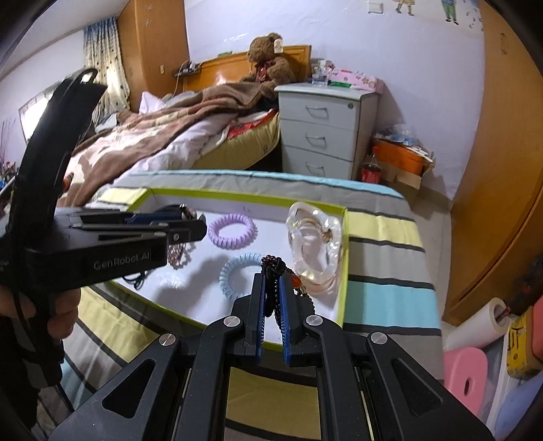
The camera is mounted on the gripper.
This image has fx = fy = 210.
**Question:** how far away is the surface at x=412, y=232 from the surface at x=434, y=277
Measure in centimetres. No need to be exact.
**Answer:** 73 cm

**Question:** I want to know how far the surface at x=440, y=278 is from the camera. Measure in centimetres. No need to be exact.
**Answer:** 67 cm

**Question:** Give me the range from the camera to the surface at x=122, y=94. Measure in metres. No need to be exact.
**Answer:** 1.69 m

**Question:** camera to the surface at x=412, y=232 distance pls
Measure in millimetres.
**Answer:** 223 mm

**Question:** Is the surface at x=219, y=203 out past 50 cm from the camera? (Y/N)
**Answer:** N

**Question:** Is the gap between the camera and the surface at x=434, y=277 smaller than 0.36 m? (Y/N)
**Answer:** N

